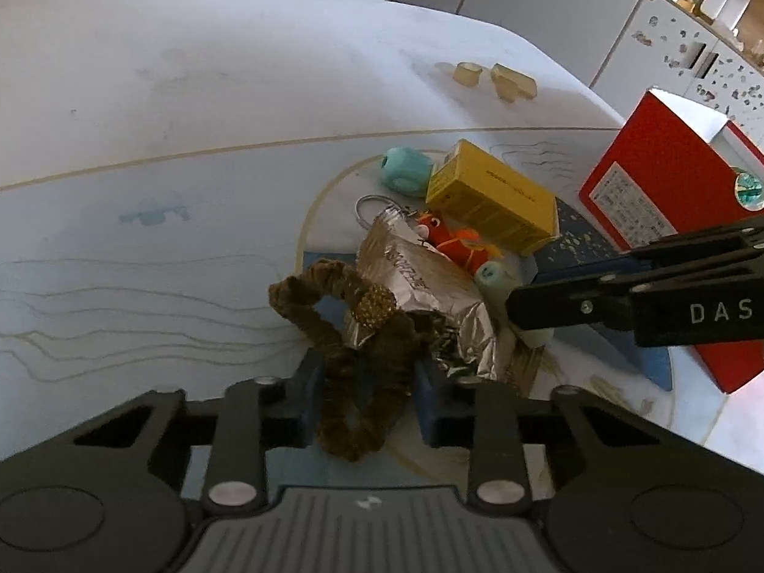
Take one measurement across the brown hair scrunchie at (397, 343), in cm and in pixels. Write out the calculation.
True span: about 6.0 cm
Opposite edges: (330, 260), (389, 427)
Apparent span = sqrt((389 - 330)^2 + (427 - 260)^2) = 177 px
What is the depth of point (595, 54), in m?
1.885
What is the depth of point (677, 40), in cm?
152.5
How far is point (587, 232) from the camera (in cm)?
31.7
